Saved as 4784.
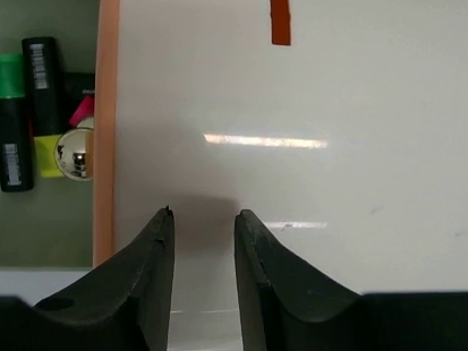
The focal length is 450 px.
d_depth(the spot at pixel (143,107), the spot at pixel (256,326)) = 0.052 metres.
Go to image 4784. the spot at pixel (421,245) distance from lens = 0.170 metres.
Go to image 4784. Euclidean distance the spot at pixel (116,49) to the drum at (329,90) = 0.072 metres.
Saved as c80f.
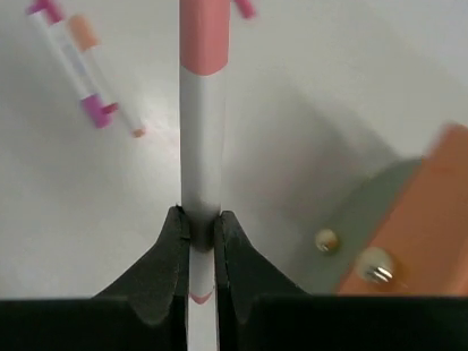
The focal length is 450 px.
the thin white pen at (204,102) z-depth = 0.120 metres.
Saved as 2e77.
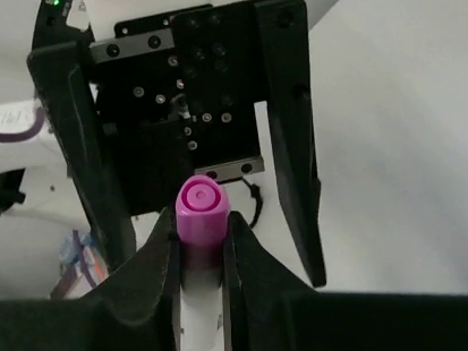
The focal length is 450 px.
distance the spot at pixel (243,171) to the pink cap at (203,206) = 0.136 metres.
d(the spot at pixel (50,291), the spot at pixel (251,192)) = 0.743 metres.
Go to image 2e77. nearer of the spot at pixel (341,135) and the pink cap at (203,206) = The pink cap at (203,206).
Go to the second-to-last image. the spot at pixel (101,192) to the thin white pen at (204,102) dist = 0.321 metres.
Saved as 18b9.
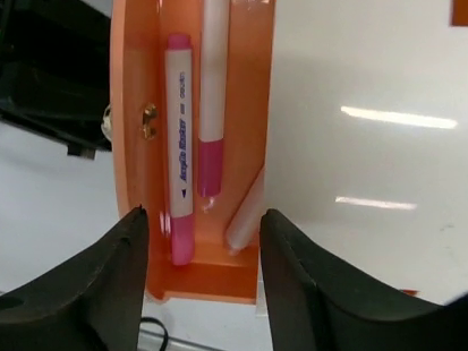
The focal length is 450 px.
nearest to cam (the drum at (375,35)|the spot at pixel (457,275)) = The drum at (375,35).
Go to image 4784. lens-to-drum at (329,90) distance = 0.152 metres.
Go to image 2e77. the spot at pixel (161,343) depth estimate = 0.066 metres.
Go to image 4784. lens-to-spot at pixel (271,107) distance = 0.148 metres.
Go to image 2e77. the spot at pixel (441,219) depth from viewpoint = 0.507 metres.
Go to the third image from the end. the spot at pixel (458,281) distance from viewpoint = 0.227 metres.
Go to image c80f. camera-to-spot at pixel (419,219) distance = 0.258 metres.
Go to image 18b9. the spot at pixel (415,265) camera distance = 0.159 metres.
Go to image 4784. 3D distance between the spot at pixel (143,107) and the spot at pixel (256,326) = 0.081 metres.
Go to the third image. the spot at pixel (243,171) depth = 0.244 metres.
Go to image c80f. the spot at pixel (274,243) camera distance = 0.466 metres.
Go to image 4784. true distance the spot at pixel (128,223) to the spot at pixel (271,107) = 0.061 metres.
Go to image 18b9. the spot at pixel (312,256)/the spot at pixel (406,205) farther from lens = The spot at pixel (406,205).
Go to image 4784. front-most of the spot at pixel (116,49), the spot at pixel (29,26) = The spot at pixel (116,49).
